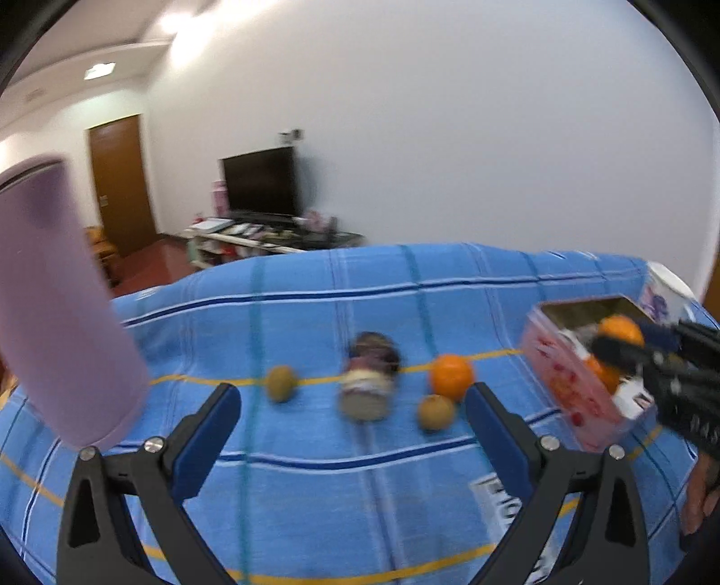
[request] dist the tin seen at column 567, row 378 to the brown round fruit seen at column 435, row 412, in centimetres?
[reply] ~12.2 centimetres
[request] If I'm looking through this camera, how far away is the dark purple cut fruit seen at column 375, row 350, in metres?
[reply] ~0.209 metres
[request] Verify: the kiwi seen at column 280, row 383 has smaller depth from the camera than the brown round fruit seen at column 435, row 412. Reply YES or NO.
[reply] NO
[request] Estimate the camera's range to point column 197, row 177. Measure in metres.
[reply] ~2.231 metres
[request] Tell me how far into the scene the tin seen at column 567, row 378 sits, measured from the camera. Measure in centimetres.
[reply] ~17.0 centimetres
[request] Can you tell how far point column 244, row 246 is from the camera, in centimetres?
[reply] ~164.3 centimetres
